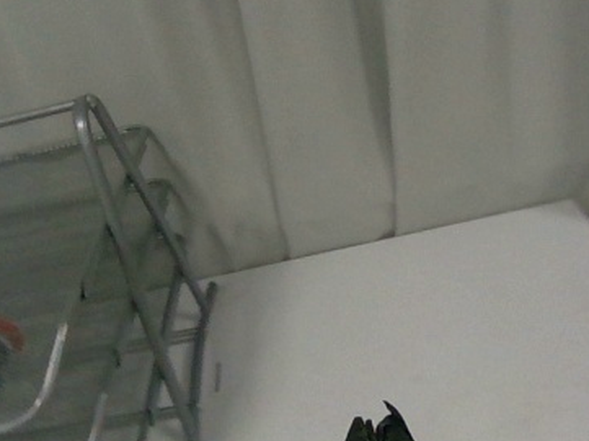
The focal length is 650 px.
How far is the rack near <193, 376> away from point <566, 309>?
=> about 33.9 cm
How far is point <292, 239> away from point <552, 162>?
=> about 26.9 cm
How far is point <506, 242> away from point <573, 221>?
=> about 7.9 cm
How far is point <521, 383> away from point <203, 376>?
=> about 27.4 cm
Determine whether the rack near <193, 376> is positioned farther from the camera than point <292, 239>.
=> no
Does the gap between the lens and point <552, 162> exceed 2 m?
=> no
